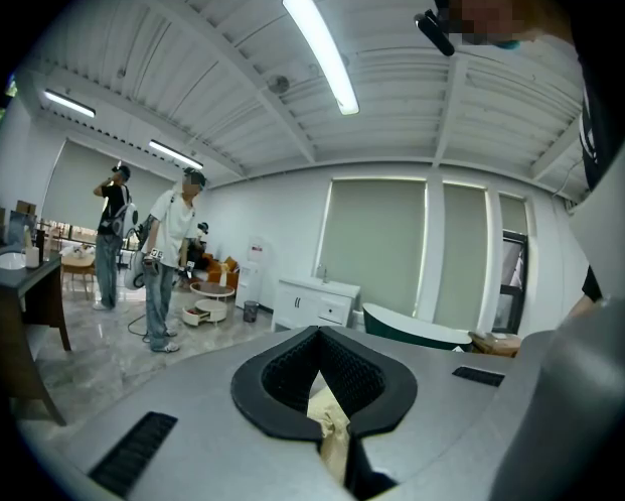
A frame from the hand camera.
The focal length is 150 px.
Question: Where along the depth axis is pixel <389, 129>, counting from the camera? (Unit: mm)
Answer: 1560 millimetres

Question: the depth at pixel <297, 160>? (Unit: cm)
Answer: 255.9 centimetres

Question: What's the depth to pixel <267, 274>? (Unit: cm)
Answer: 266.1 centimetres

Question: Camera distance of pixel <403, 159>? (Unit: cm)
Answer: 183.5 centimetres

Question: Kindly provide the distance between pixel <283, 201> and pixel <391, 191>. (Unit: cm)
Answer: 188.6 centimetres

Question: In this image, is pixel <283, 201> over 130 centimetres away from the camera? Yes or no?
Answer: yes

